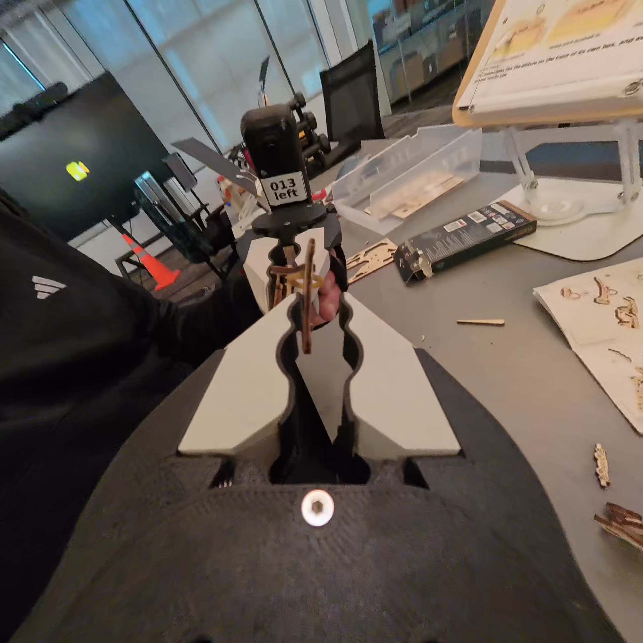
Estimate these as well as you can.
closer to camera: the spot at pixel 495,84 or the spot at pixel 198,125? The spot at pixel 495,84
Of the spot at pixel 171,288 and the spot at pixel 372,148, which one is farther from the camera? The spot at pixel 171,288
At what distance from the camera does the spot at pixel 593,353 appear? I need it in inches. 10.5 inches
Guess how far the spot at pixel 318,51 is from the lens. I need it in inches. 166.9 inches
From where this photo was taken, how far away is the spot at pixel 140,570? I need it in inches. 1.6 inches
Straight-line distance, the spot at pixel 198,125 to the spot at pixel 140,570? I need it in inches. 216.1 inches
